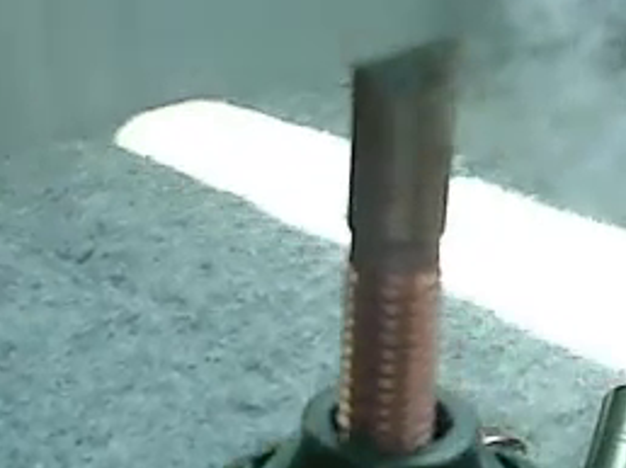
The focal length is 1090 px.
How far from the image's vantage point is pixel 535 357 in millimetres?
301

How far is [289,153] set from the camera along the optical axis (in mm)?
419

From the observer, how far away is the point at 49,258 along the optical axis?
15.36 inches

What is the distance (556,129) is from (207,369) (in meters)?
0.161

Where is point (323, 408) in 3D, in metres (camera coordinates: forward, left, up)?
(0.115, -0.001, -0.018)

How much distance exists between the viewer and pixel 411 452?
0.354 feet

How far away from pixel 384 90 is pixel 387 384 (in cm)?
2.8

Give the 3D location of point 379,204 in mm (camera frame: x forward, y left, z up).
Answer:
(99, -6, 3)

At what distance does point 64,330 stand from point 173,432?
0.067m

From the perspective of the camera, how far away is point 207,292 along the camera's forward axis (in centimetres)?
35.6

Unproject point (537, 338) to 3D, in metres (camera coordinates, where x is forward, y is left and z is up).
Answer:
(0.307, -0.064, -0.030)

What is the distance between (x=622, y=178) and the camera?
0.364 meters

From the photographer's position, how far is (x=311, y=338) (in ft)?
1.074

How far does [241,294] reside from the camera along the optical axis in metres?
0.351

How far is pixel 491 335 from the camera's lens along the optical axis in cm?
31.2

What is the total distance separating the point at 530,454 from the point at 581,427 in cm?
1.6

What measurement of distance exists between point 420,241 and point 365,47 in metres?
0.031
